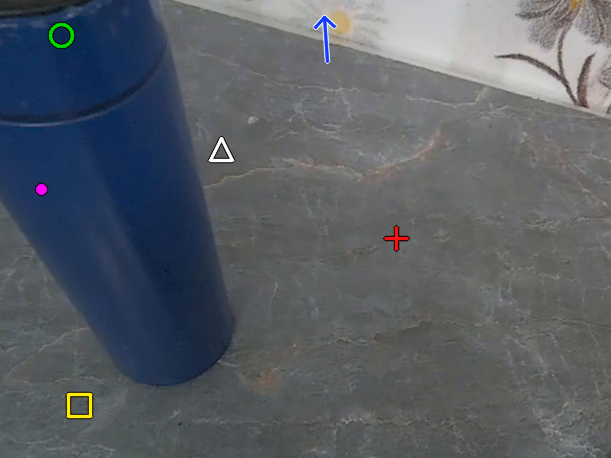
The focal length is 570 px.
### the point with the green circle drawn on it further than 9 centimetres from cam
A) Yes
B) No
A

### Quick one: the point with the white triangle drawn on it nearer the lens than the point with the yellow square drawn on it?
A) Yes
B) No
B

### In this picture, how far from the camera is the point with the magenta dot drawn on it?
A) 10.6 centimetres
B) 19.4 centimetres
B

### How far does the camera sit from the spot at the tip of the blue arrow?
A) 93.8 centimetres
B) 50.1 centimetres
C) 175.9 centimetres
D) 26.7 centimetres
B

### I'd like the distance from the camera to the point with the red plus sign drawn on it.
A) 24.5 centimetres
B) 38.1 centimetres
B

